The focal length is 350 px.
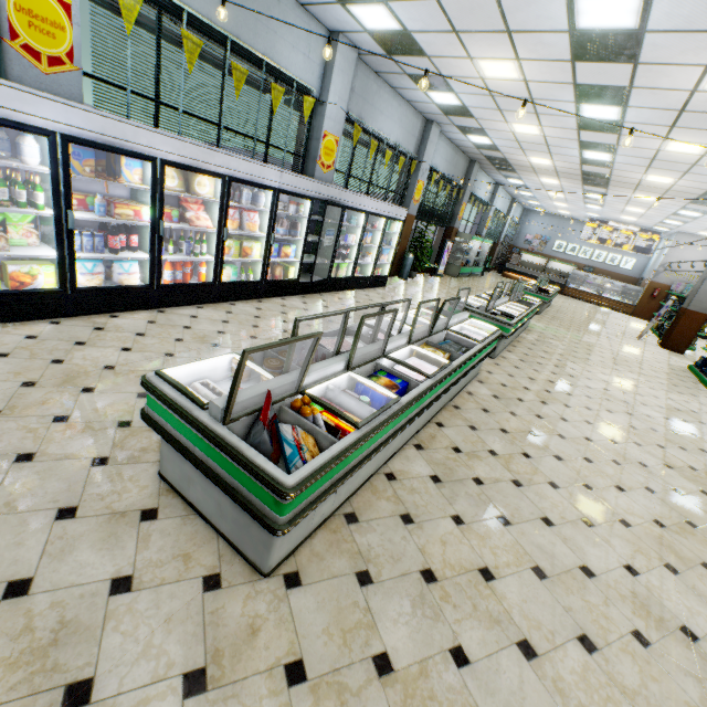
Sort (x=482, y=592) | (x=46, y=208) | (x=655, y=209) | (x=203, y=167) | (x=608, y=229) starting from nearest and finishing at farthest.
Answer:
1. (x=482, y=592)
2. (x=46, y=208)
3. (x=203, y=167)
4. (x=655, y=209)
5. (x=608, y=229)

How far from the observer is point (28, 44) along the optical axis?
3.75 meters

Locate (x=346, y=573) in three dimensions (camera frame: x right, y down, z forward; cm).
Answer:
(-4, 136, 218)

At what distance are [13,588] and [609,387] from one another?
862 centimetres

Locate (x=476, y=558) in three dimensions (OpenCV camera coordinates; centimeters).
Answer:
(88, 146, 252)

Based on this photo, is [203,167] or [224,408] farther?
[203,167]

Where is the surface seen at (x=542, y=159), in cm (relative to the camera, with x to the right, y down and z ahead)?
(655, -671, 1223)

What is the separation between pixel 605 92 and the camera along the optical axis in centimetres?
650

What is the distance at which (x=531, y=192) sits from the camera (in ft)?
64.5

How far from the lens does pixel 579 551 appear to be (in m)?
2.81

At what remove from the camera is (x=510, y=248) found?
28.9 m

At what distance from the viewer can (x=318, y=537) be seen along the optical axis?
93.0 inches

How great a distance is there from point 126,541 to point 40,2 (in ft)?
17.8

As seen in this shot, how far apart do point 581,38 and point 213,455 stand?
24.0ft

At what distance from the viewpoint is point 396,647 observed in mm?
1871

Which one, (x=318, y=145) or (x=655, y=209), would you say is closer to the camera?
(x=318, y=145)

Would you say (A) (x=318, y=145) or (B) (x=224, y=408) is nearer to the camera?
(B) (x=224, y=408)

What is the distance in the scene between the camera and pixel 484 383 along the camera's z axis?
18.4ft

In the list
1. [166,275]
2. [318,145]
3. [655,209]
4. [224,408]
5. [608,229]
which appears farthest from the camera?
[608,229]

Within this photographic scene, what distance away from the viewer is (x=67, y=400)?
2.98 metres

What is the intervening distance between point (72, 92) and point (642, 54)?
7.70m

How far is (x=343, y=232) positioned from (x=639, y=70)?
5867 millimetres

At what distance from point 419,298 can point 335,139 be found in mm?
4747
